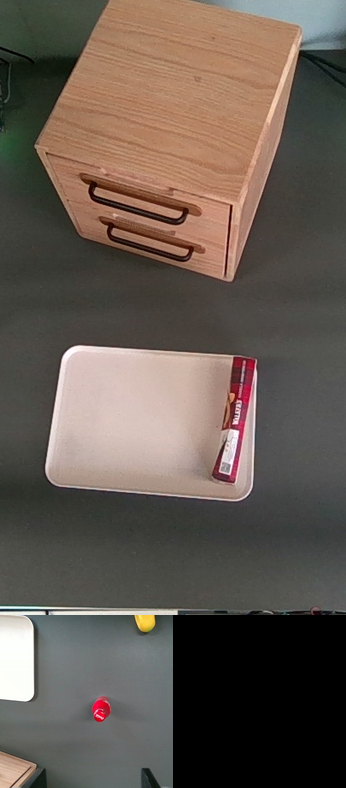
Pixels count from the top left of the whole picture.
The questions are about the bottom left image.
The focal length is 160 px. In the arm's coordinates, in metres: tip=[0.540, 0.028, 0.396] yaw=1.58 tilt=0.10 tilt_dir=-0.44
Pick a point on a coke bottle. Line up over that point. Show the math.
Coke bottle: pixel (101, 710)
Where the gripper would land: (102, 718)
Error right in the image ≈ -0.003 m
Error up in the image ≈ 0.017 m
Image right, in the arm's axes = (cos(yaw), sin(yaw)) = (cos(1.58), sin(1.58)) = (-0.009, 1.000)
Image up, in the arm's axes = (-sin(yaw), cos(yaw)) = (-1.000, -0.009)
Move = error right × image right + error up × image up = -0.003 × (-0.009, 1.000) + 0.017 × (-1.000, -0.009) = (-0.017, -0.003) m
New position = tip + move = (0.540, 0.028) + (-0.017, -0.003) = (0.523, 0.025) m
Length of the move = √((-0.017)² + (-0.003)²) = 0.017 m
Already lined up (within 0.02 m)? 0.017 < 0.02, so yes
